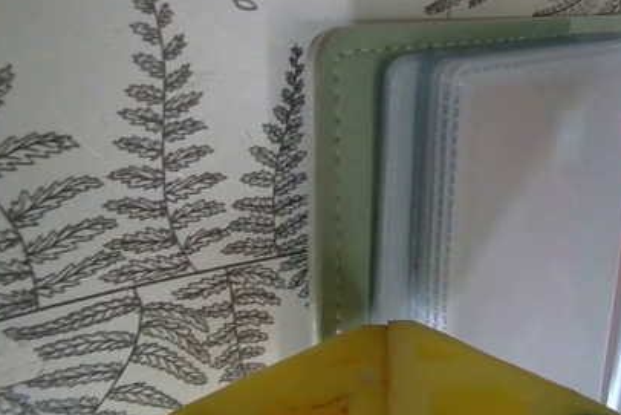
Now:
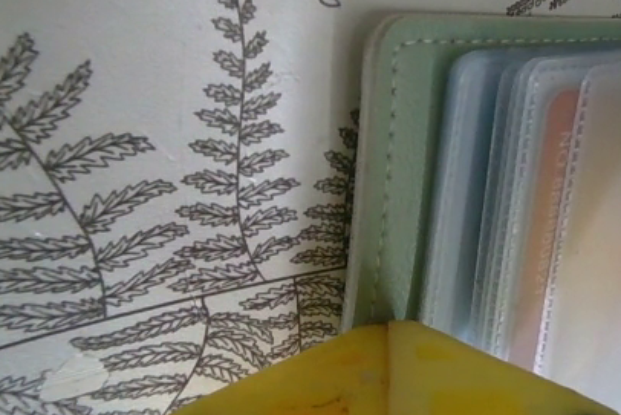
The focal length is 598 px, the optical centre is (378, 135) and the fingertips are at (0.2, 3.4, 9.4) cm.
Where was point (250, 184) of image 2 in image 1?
[176, 179]
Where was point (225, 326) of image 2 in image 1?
[159, 316]
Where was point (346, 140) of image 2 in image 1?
[270, 135]
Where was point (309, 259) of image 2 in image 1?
[240, 250]
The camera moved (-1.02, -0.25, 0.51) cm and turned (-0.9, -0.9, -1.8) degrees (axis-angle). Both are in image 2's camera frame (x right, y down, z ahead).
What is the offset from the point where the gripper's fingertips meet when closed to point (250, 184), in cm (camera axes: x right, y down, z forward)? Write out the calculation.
In image 1: (176, 179)
Lens distortion: small
Corrected for the turn = (176, 179) rotated by (0.9, 0.9, 1.8) degrees = (185, 163)
Parallax in x = 185 - 250 = -65 px
Pixels from centre = 185 - 378 = -193 px
Depth = (focal length × move right - pixels from centre × move ahead) / parallax = (598 × (-1.02) - (-193) × 0.51) / (-65) = (-609.96 - (-98.43)) / (-65) = -511.53 / (-65) = 7.9 cm
Right of the camera = (x - centre x) × depth / focal length = (250 - 378) × 7.9 / 598 = -1.7 cm
Down from the camera = (y - centre y) × depth / focal length = (184 - 135) × 7.9 / 598 = 0.6 cm
From the fingertips = (right, down, depth) - fingertips = (-1.7, 0.6, 7.9) - (0.2, 3.4, 9.4) = (-1.9, -2.8, -1.5) cm
If I closed now, would that point be between the fingertips? no
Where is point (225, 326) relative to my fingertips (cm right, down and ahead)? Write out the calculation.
In image 1: (159, 316)
Lens distortion: small
Corrected for the turn = (159, 316) rotated by (0.9, 0.9, 1.8) degrees = (165, 298)
Parallax in x = 165 - 225 = -60 px
Pixels from centre = 165 - 378 = -213 px
Depth = (focal length × move right - pixels from centre × move ahead) / parallax = (598 × (-1.02) - (-213) × 0.51) / (-60) = (-609.96 - (-108.63)) / (-60) = -501.33 / (-60) = 8.4 cm
Right of the camera = (x - centre x) × depth / focal length = (225 - 378) × 8.4 / 598 = -2.1 cm
Down from the camera = (y - centre y) × depth / focal length = (326 - 135) × 8.4 / 598 = 2.7 cm
From the fingertips = (right, down, depth) - fingertips = (-2.1, 2.7, 8.4) - (0.2, 3.4, 9.4) = (-2.3, -0.7, -1.0) cm
If I closed now, would that point be between the fingertips? maybe
